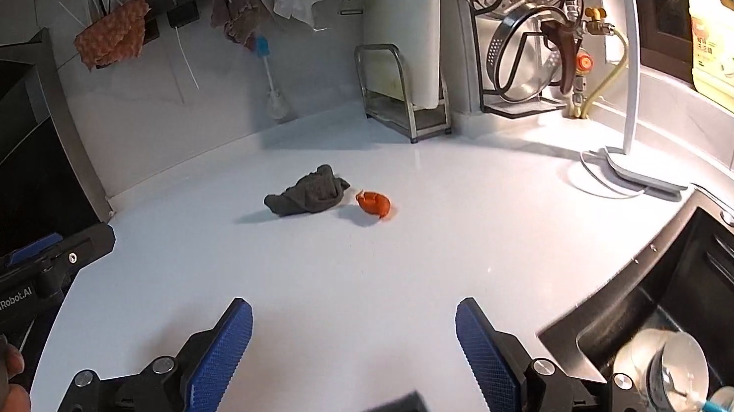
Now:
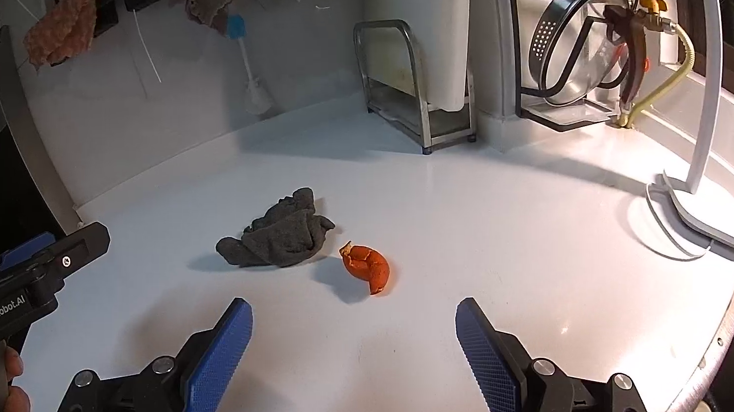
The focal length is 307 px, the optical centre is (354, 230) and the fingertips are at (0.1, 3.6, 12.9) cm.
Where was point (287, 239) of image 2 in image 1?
[319, 191]
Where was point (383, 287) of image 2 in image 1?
[388, 215]
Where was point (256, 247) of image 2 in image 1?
[296, 197]
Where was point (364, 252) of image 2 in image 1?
[373, 194]
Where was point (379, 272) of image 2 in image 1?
[384, 204]
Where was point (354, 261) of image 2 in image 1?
[366, 199]
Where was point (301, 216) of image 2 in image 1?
[327, 176]
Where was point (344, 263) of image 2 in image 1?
[360, 204]
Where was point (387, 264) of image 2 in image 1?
[388, 201]
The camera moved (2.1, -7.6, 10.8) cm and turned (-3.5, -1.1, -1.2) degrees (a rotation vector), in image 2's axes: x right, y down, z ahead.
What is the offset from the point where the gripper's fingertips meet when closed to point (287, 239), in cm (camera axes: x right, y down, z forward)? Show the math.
In image 1: (319, 191)
Lens distortion: small
Corrected for the turn = (319, 191) rotated by (3.5, 1.1, 1.2) degrees = (326, 171)
Parallax in y = 171 - 239 = -68 px
Pixels from centre = 171 - 230 = -59 px
Depth = (focal length * move down - pixels from centre * move ahead) / parallax = (307 * (-7.6) - (-59) * 10.8) / (-68) = (-2333.2 - (-637.2)) / (-68) = -1696 / (-68) = 24.9 cm
Right of the camera = (x - centre x) * depth / focal length = (287 - 354) * 24.9 / 307 = -5.4 cm
Down from the camera = (y - centre y) * depth / focal length = (239 - 230) * 24.9 / 307 = 0.7 cm
From the fingertips = (right, down, depth) - fingertips = (-5.4, 0.7, 24.9) - (0.1, 3.6, 12.9) = (-5.5, -2.9, 12.0) cm
Between the fingers? no
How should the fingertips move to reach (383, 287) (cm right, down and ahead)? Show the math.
In image 1: (388, 215)
Lens distortion: small
Corrected for the turn = (388, 215) rotated by (3.5, 1.1, 1.2) degrees = (395, 197)
Parallax in y = 197 - 287 = -90 px
Pixels from centre = 197 - 230 = -33 px
Depth = (focal length * move down - pixels from centre * move ahead) / parallax = (307 * (-7.6) - (-33) * 10.8) / (-90) = (-2333.2 - (-356.4)) / (-90) = -1976.8 / (-90) = 22.0 cm
Right of the camera = (x - centre x) * depth / focal length = (383 - 354) * 22.0 / 307 = 2.1 cm
Down from the camera = (y - centre y) * depth / focal length = (287 - 230) * 22.0 / 307 = 4.1 cm
From the fingertips = (right, down, depth) - fingertips = (2.1, 4.1, 22.0) - (0.1, 3.6, 12.9) = (2.0, 0.5, 9.1) cm
Between the fingers? no
